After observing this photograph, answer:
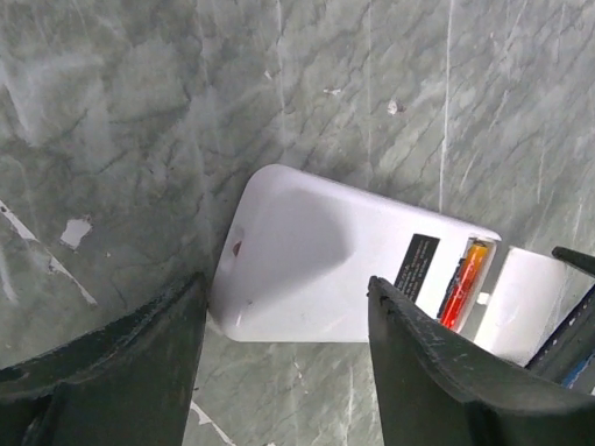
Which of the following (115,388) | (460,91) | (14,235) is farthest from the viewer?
(460,91)

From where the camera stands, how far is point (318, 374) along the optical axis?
7.99 inches

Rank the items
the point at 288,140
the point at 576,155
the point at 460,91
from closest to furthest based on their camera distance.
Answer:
the point at 288,140 < the point at 460,91 < the point at 576,155

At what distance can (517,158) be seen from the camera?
0.770 ft

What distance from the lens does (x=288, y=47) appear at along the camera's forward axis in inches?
5.73

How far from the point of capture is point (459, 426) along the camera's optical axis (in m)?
0.06

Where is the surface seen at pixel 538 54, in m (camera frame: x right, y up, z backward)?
(0.106, 0.074, -0.217)

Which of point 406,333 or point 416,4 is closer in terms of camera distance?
point 406,333

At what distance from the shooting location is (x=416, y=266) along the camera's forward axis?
18.5 cm

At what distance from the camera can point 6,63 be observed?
108 millimetres

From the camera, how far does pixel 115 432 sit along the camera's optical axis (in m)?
0.08

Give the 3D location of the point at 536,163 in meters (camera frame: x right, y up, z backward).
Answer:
(0.118, 0.029, -0.246)

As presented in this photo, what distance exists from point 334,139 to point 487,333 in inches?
4.21

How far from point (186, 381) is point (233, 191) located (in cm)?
5.6

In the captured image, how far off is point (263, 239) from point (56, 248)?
5.5 cm

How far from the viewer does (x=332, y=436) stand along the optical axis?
0.733 feet

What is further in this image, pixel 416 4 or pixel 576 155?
pixel 576 155

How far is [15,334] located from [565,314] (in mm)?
328

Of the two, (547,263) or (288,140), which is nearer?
(288,140)

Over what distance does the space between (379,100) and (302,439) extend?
14.2 cm

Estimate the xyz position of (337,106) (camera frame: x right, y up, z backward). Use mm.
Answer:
(13, 38, -163)

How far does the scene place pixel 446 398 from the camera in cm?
6.8
